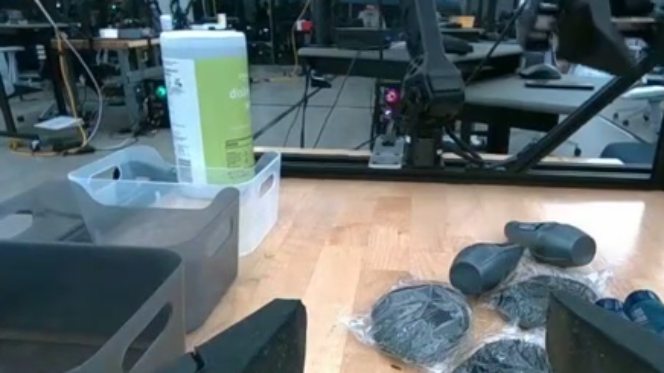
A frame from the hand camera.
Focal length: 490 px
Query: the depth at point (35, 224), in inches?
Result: 19.1 inches.
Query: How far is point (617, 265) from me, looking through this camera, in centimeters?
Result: I'd say 48.0 centimeters.
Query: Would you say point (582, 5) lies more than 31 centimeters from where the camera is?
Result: Yes
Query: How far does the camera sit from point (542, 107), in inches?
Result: Somewhere near 40.6 inches.
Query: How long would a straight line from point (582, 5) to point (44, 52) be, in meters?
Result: 4.289 meters
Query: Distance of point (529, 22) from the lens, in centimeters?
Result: 43.1 centimeters from the camera.
